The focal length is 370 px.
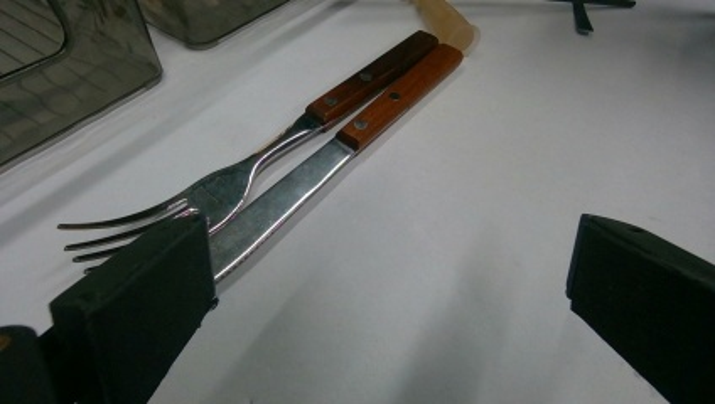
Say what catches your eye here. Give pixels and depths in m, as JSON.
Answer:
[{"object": "wooden-handled fork", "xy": [253, 165], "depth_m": 0.151}]

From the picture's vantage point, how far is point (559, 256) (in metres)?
0.14

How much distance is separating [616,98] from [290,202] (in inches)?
7.74

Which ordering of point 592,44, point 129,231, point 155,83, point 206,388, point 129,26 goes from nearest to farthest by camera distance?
point 206,388 < point 129,231 < point 129,26 < point 155,83 < point 592,44

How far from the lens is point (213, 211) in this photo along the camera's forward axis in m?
0.14

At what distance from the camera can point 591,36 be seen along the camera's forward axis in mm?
249

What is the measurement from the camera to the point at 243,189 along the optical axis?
14.5 cm

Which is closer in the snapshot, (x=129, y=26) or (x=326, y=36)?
(x=129, y=26)

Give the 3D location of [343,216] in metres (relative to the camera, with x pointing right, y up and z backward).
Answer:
(-0.005, -0.006, -0.143)

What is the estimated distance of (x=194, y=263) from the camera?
3.06 inches

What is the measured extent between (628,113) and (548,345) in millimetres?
153

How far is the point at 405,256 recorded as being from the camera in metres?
0.14

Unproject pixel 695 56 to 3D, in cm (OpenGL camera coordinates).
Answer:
(23.0, 9.8, -24.6)

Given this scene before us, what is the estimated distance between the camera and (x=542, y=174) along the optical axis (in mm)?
167

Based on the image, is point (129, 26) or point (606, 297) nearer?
point (606, 297)

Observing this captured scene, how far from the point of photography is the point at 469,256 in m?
0.14

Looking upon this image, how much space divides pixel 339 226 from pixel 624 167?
0.14 m

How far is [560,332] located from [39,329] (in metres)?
0.16
